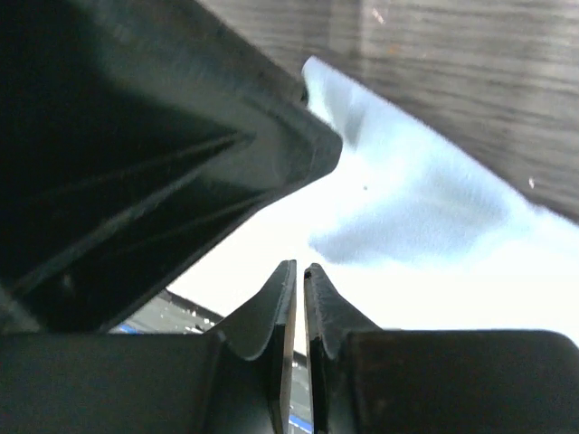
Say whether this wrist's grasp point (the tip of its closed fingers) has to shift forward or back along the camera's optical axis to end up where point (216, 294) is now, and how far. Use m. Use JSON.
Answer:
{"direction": "forward", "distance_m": 0.061}

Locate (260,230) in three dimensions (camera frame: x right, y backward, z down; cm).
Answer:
(-1.2, -16.2, 0.5)

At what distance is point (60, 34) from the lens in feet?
0.16

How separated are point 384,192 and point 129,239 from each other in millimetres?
74

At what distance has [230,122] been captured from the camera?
75 mm

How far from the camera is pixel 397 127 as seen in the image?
0.350ft

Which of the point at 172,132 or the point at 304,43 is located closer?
the point at 172,132

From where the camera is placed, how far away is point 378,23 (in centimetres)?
9.6

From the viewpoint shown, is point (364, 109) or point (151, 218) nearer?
point (151, 218)

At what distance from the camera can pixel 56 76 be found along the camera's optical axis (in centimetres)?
5.1

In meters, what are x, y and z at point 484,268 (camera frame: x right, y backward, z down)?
(0.059, -0.116, 0.016)

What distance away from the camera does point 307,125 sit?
90 mm

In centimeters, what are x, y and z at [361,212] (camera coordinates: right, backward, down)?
(2.4, -12.9, -0.1)

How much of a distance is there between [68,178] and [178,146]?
1.9cm

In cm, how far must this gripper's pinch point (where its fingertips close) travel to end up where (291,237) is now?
1.3

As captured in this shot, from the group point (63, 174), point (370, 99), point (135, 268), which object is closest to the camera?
point (63, 174)

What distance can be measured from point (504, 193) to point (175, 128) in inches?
3.29

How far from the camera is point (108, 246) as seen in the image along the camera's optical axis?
8.0cm

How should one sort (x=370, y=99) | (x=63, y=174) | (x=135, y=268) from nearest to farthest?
(x=63, y=174) < (x=135, y=268) < (x=370, y=99)

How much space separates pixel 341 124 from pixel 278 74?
0.02 m

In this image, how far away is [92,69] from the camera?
5.3cm

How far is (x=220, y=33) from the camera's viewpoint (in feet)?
0.28

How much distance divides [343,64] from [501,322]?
9.5 centimetres

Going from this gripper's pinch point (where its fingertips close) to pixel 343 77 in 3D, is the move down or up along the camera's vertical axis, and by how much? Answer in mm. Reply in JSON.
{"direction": "up", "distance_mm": 58}

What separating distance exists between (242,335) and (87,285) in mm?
32

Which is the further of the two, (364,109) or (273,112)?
(364,109)

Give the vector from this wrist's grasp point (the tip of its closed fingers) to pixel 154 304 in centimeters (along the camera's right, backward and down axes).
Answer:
(-9.0, -10.6, 3.6)
